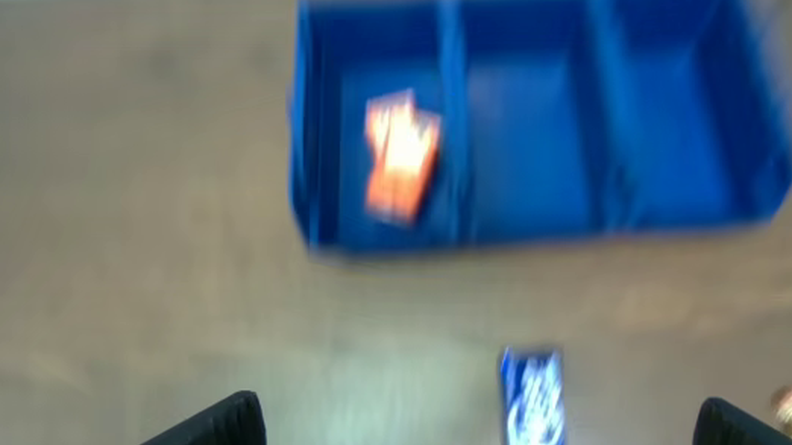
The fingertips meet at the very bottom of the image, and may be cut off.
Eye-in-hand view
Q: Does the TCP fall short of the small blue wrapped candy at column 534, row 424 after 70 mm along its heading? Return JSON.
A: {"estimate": true}
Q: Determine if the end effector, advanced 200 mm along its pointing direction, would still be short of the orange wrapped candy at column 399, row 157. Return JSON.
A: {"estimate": true}
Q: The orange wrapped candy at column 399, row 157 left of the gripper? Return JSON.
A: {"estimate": true}
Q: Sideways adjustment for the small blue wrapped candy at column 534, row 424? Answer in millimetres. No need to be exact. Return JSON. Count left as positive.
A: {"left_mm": -29}
